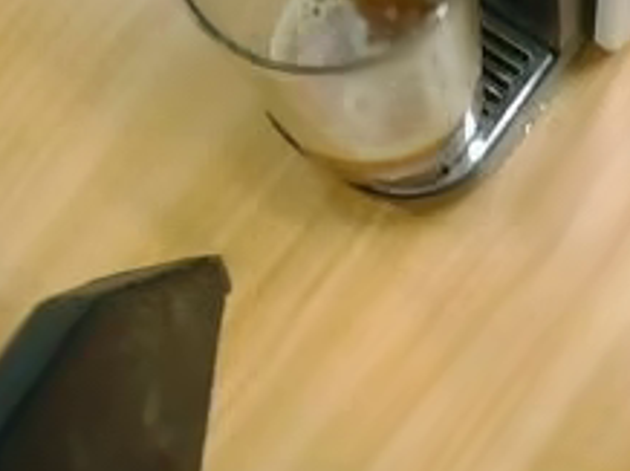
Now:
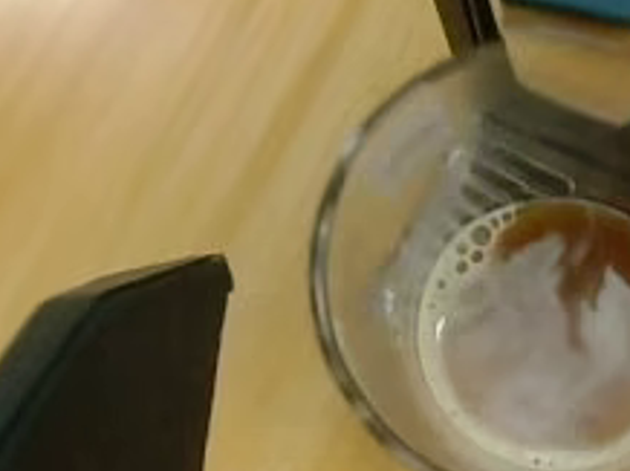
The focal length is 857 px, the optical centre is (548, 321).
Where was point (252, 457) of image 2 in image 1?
[152, 174]
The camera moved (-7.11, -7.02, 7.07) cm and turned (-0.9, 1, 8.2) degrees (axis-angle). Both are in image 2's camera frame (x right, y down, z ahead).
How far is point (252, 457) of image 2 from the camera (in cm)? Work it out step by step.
Same point in image 1: (152, 174)
Lens distortion: small
With the camera's turn undone = (152, 174) rotated by (0.9, -1, -8.2) degrees = (115, 219)
Parallax in y = 219 - 457 = -238 px
Pixels from centre = 219 - 321 = -102 px
Depth = (focal length × move down - pixels from centre × move ahead) / parallax = (857 × (-7.02) - (-102) × 7.07) / (-238) = (-6016.14 - (-721.14)) / (-238) = -5295 / (-238) = 22.2 cm
